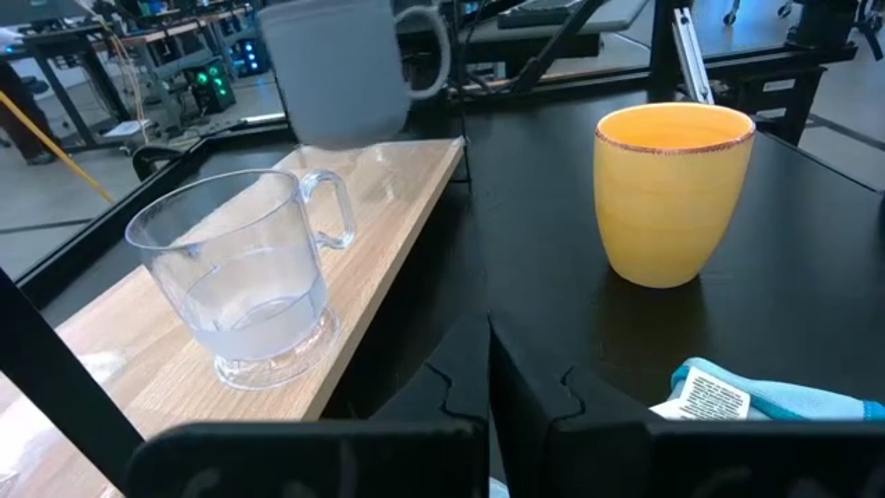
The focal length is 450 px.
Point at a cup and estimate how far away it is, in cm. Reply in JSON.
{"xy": [671, 150], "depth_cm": 23.9}
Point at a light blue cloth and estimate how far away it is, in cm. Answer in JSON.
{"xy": [781, 401], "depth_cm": 18.5}
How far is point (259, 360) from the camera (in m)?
0.21
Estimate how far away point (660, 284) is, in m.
0.31
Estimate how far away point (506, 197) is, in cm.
45.2
